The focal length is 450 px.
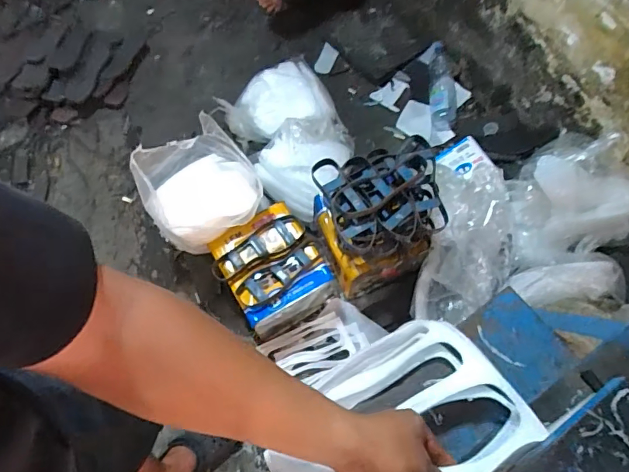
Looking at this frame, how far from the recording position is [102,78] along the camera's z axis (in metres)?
1.637

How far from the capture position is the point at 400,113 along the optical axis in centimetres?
157.0

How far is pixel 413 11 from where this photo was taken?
5.286 feet

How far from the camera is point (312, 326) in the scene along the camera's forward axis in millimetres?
1283

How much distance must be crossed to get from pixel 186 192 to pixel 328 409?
2.823 ft

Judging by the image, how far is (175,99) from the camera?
1.746 metres

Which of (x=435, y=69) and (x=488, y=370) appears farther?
(x=435, y=69)

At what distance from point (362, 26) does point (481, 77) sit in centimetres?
49.7

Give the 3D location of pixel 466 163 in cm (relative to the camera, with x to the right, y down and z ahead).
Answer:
(44.5, -21.2, 131.9)

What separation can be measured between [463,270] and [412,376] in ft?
2.297

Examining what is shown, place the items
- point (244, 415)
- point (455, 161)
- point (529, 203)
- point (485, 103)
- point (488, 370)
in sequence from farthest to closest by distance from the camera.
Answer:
point (485, 103) → point (455, 161) → point (529, 203) → point (488, 370) → point (244, 415)

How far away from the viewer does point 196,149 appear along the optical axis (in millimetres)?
1119

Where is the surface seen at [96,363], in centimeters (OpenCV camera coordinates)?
(-15.0, 8.7, 30.8)

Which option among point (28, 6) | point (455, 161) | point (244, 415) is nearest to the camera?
point (244, 415)

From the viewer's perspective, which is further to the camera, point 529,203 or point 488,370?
point 529,203

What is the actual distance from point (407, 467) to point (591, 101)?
1.149 m

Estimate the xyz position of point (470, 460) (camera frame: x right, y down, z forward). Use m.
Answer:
(0.165, 0.237, 0.476)

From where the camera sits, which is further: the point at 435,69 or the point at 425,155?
the point at 435,69

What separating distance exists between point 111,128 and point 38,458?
58.98 inches

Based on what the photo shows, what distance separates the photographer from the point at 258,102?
148.7 cm

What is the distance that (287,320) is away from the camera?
129.3 cm

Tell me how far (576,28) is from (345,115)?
0.738 meters

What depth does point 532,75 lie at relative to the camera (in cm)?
131.1
